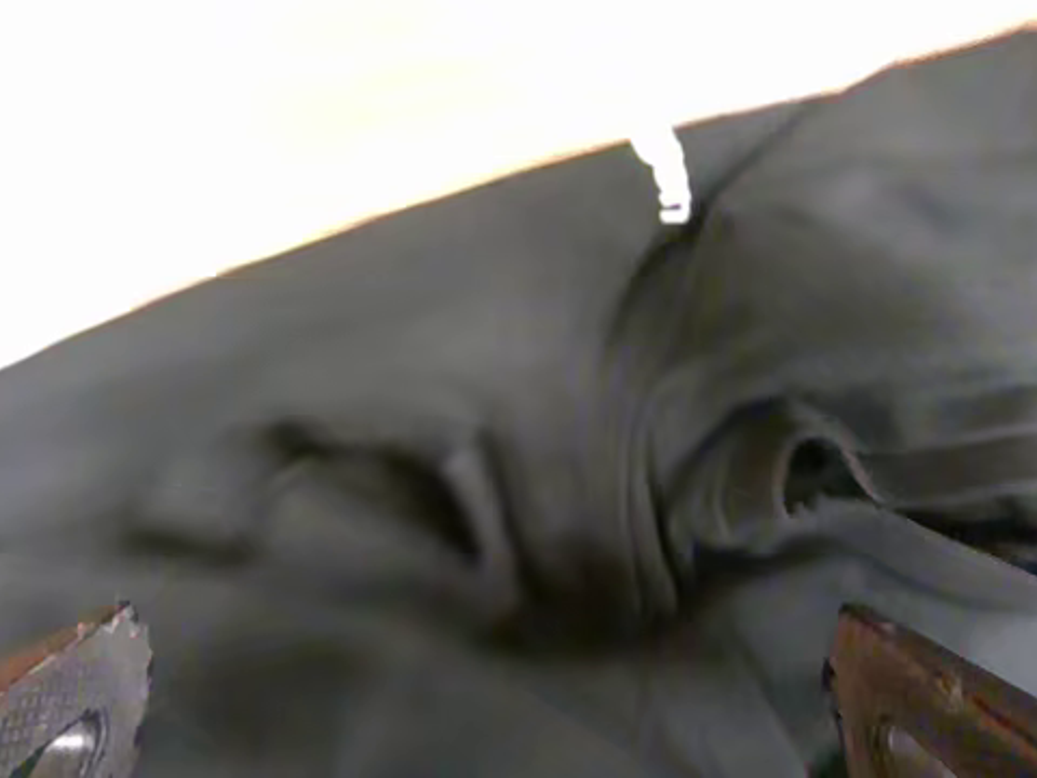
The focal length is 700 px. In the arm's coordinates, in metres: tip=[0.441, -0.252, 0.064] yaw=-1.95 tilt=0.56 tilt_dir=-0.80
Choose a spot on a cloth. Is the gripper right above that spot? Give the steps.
Cloth: at (489, 474)
Going straight down, the gripper lands at: (416, 550)
Error right in the image ≈ 0.017 m
Error up in the image ≈ 0.017 m
Image right, in the arm's axes = (cos(yaw), sin(yaw)) = (cos(-1.95), sin(-1.95)) = (-0.370, -0.929)
Image up, in the arm's axes = (-sin(yaw), cos(yaw)) = (0.929, -0.370)
Move = error right * image right + error up * image up = 0.017 * (-0.370, -0.929) + 0.017 * (0.929, -0.370) = (0.010, -0.022) m
Goal = tip + move = (0.441, -0.252) + (0.010, -0.022) = (0.451, -0.274) m
Distance to move = sqrt(0.010^2 + (-0.022)^2) = 0.024 m
Lined up (within 0.02 m)? 0.024 >= 0.02, so no
